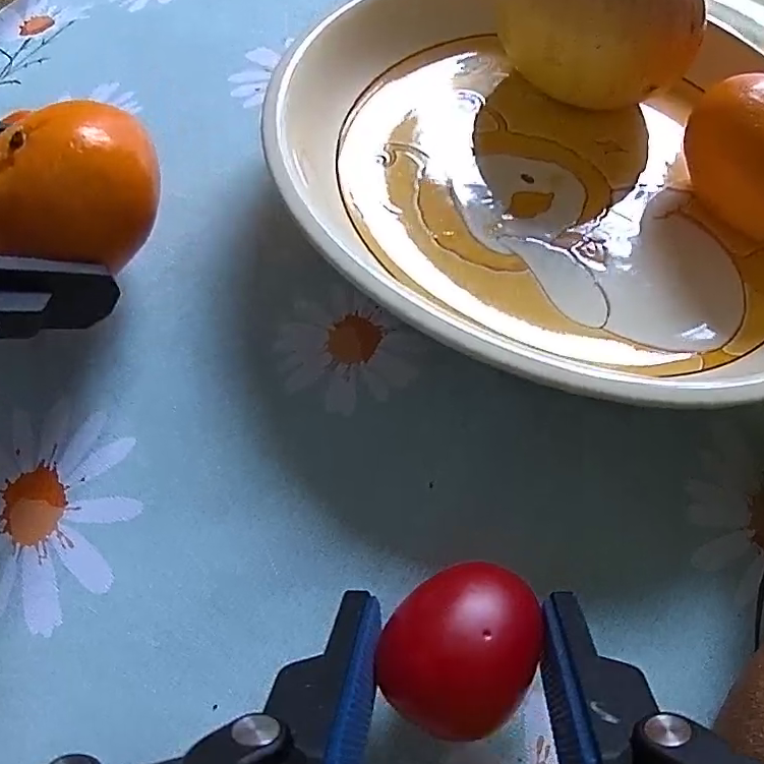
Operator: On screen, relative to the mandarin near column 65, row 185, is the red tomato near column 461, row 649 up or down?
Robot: down
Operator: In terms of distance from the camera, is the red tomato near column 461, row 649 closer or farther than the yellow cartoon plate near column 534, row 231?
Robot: closer
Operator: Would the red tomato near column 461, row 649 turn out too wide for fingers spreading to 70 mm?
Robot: no
